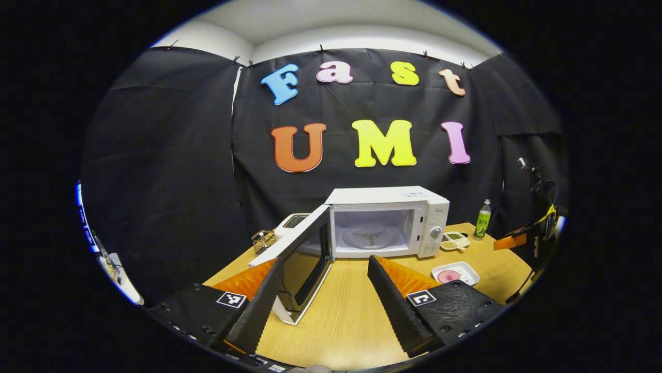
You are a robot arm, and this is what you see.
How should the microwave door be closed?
Push the open door gently around on its hinge until it latches, keeping the gripper's fingers clear of the gap.

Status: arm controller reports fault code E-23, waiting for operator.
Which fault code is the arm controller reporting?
E-23

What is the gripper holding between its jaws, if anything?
Nothing, the jaws are empty

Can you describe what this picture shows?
A fisheye view shows a gripper's two open jaws in front of an open white microwave on a wooden table, with a green bottle and a white tray to the right and colourful letters reading "Fast UMI" on a black curtain behind.

Can you tell if point (419,222) is more than 8.1 in away from the camera? True or false?
true

